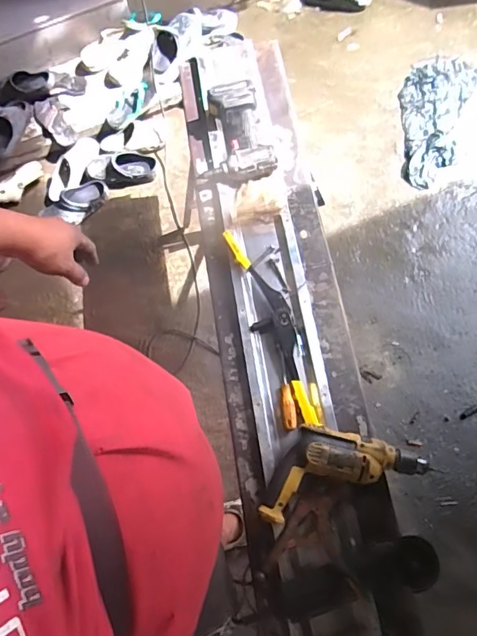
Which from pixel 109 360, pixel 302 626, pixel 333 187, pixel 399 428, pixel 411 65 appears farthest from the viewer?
pixel 411 65

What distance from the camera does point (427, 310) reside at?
1.485 metres

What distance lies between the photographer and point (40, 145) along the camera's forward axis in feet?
5.617

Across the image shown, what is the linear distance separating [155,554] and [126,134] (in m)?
1.705

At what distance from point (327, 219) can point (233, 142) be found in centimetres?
60.6

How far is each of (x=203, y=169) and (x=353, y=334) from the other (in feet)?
2.240

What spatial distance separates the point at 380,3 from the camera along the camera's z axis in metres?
2.029

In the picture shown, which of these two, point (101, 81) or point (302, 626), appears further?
point (101, 81)

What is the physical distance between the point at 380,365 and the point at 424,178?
2.304 ft

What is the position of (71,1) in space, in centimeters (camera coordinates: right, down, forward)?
(-60.1, -114.2, 171.5)

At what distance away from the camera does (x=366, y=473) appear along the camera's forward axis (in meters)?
0.827

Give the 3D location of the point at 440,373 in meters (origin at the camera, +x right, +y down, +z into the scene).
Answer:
(0.595, 0.165, 1.404)

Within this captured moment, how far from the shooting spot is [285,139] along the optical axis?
1.142 m

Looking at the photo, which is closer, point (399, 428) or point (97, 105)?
point (399, 428)

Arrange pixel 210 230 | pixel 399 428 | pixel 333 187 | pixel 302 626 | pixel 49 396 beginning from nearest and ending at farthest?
pixel 49 396, pixel 302 626, pixel 210 230, pixel 399 428, pixel 333 187

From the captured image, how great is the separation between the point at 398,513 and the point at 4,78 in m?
1.981

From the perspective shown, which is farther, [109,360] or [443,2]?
[443,2]

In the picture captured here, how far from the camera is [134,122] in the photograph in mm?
1750

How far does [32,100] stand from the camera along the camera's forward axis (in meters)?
1.786

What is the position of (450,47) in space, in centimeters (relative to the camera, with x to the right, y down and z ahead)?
(83.4, -106.5, 187.1)

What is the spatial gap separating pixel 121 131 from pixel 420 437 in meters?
1.454

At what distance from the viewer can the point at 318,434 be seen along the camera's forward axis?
2.780ft

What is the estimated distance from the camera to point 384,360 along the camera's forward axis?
143.2 centimetres
